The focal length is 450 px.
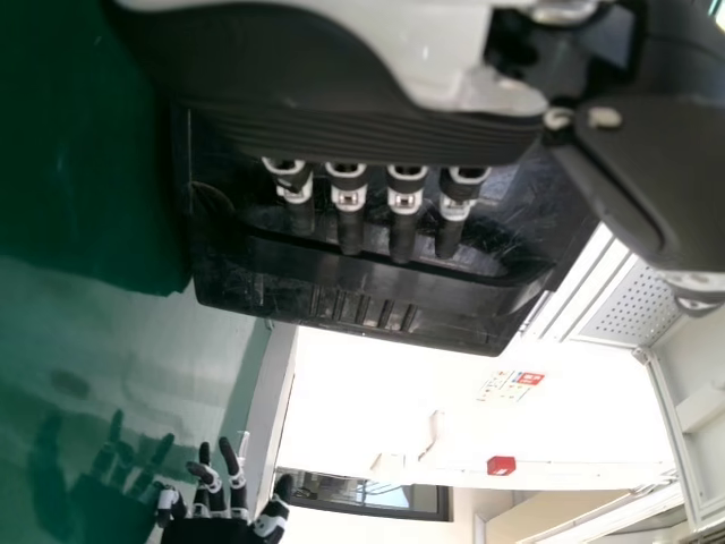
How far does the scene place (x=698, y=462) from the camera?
651 millimetres

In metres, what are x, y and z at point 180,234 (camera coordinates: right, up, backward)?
(-0.128, 0.018, -0.282)

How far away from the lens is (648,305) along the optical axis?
74.6 centimetres

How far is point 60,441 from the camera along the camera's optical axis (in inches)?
6.19

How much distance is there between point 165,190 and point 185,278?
3.23 inches

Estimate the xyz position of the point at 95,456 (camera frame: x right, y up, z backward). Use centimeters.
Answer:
(-14.4, -10.2, -19.2)

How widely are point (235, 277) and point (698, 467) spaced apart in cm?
88.1

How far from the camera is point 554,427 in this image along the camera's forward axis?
1.074m

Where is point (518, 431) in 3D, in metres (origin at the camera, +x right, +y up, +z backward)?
(0.384, -0.448, -1.086)

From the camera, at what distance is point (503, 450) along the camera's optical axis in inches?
44.47

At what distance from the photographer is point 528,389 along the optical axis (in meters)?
0.985

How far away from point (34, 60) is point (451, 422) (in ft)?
3.684

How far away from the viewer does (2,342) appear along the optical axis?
11.7cm

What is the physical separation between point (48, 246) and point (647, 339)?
989 millimetres

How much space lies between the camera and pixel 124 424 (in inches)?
8.94

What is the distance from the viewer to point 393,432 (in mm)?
1119
